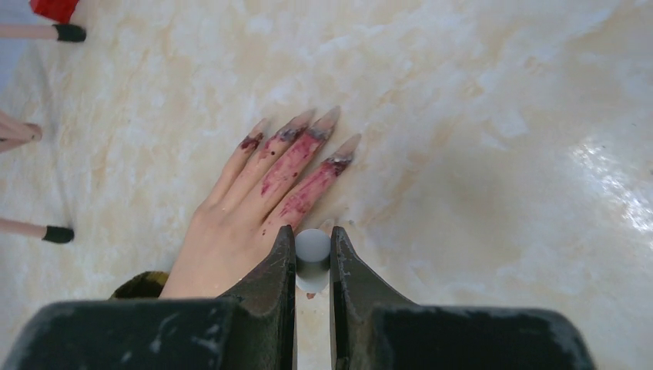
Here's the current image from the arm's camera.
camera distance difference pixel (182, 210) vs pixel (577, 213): 14 centimetres
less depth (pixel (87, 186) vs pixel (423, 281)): pixel (423, 281)
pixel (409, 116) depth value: 19 centimetres
